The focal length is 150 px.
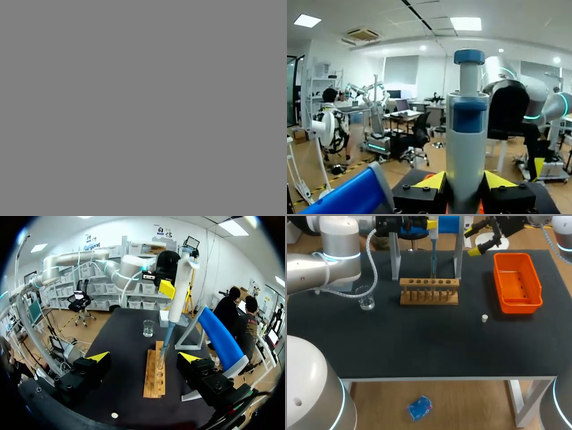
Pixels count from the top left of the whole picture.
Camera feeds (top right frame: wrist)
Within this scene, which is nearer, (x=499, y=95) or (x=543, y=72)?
(x=499, y=95)

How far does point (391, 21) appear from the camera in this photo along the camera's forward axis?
287.4 cm

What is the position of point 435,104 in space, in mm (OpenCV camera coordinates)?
(194, -85, 4613)

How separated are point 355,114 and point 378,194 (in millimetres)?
5361

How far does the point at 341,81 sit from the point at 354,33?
162.5cm

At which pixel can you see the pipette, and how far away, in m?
[467,152], 0.081 m

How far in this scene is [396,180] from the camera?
6.131 feet

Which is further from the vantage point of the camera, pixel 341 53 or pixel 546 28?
pixel 341 53

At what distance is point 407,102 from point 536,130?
2.797 metres

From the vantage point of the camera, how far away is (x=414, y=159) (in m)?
2.426

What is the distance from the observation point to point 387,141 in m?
2.563

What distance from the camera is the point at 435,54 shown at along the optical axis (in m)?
5.176

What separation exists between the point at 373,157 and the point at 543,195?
2.621 m

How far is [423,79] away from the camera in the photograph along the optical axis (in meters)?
5.503

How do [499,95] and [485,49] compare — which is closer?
[499,95]

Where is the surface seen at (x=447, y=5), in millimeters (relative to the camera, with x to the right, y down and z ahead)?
(205, -1688, 2148)

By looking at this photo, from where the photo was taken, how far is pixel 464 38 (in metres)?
3.469

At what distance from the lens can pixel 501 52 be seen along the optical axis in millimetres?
3996
